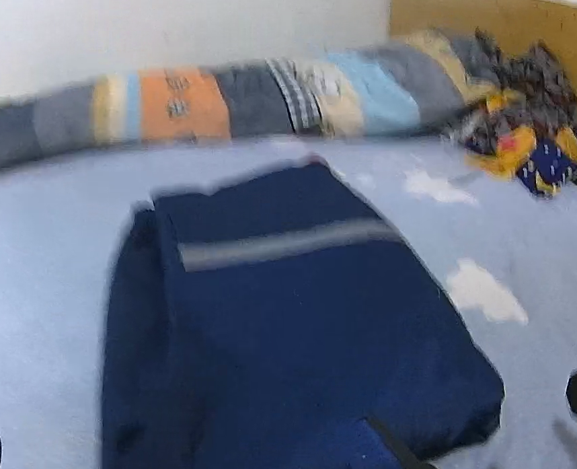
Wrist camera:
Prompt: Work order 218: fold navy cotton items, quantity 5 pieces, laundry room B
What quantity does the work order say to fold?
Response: 5 pieces

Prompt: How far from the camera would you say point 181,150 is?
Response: Close to 0.713 meters.

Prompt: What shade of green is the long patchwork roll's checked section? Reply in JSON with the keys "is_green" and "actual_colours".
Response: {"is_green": false, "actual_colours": "black and white"}

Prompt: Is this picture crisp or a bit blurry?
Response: The picture is rather blurry, with soft edges throughout.

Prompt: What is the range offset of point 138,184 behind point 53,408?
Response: It's 0.344 meters deeper.

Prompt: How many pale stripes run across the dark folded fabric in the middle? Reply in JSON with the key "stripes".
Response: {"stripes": 1}

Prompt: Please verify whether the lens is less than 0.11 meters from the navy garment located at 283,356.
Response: No.

